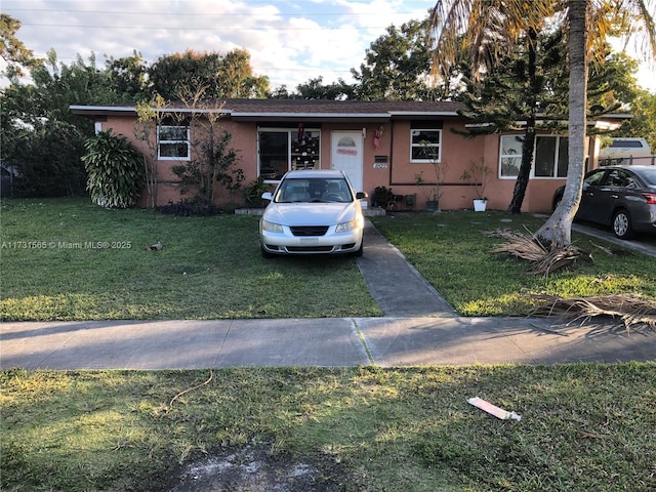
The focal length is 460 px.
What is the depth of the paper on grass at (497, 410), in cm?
335.4
